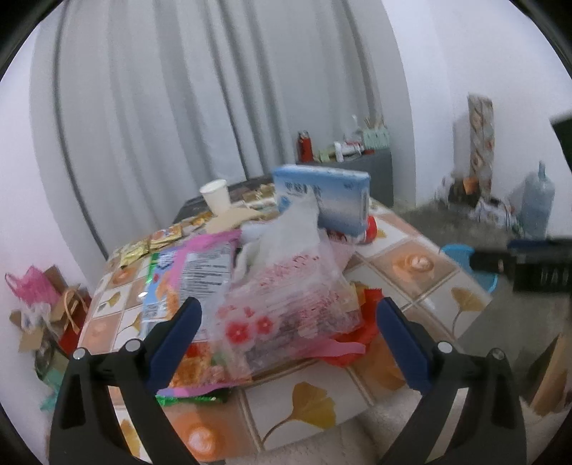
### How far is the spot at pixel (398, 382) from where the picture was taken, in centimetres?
approx. 14.5 centimetres

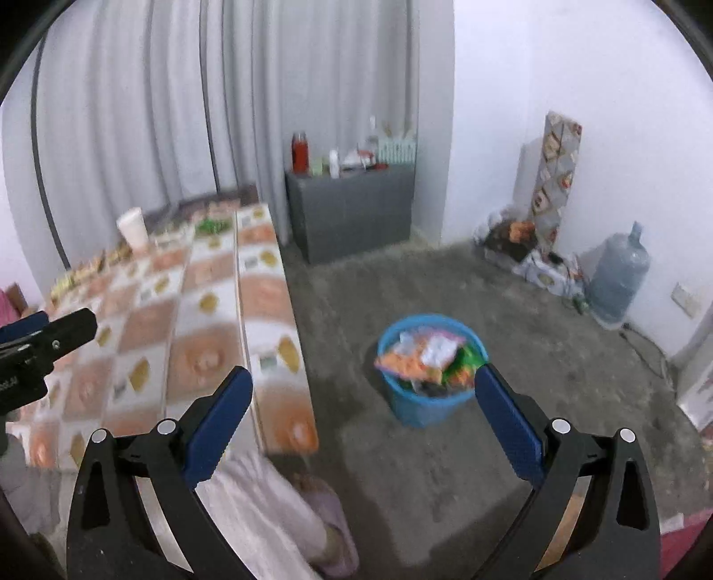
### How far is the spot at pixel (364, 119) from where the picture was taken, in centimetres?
approx. 124.9 centimetres

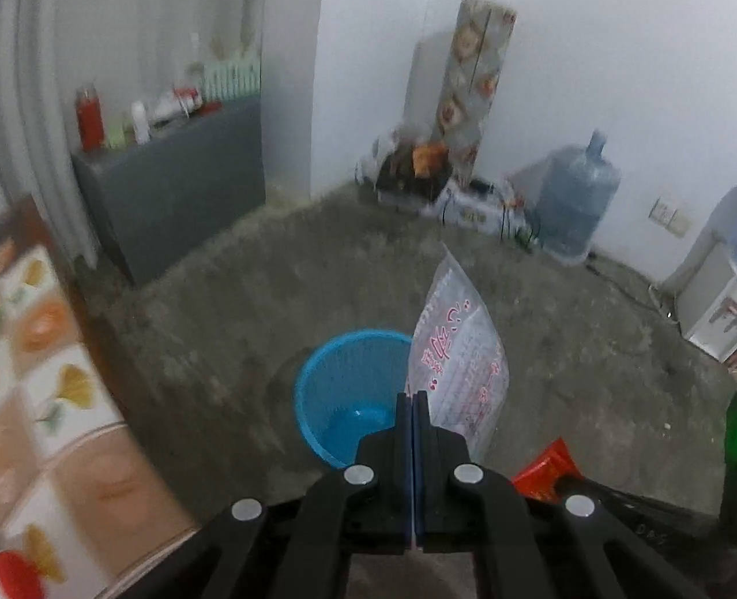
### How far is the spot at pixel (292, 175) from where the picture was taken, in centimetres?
approx. 123.1 centimetres

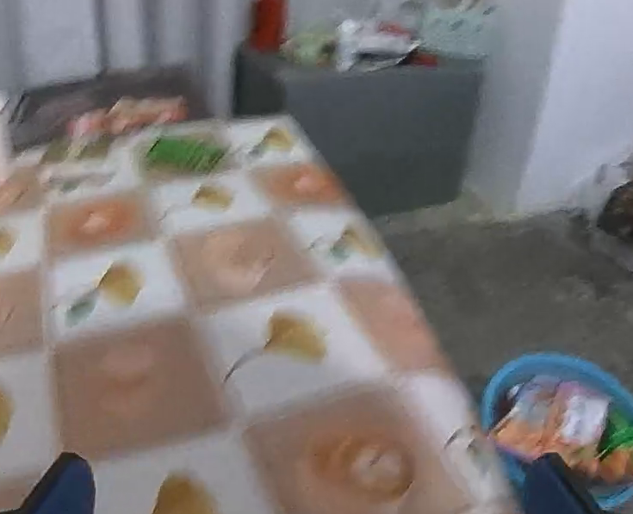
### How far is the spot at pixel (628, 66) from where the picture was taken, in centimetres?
approx. 131.2 centimetres

